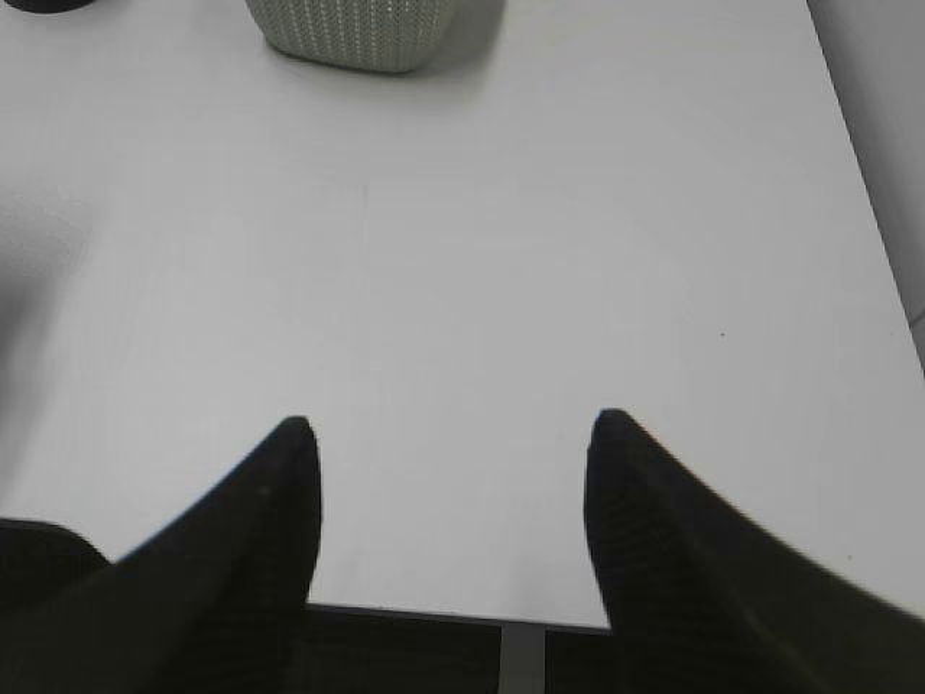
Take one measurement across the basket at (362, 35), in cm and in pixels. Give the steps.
True size ~ 11.5 cm
Edges: (265, 36), (442, 36)
Size in the image = 442 - 265 = 177 px
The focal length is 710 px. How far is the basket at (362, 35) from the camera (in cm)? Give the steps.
Depth = focal length * true size / size in the image = 710 * 11.5 / 177 = 46.1 cm
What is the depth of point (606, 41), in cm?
51.5
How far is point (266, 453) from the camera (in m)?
0.102
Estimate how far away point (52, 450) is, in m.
0.328
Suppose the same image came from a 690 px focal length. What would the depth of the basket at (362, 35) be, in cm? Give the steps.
Depth = focal length * true size / size in the image = 690 * 11.5 / 177 = 44.8 cm
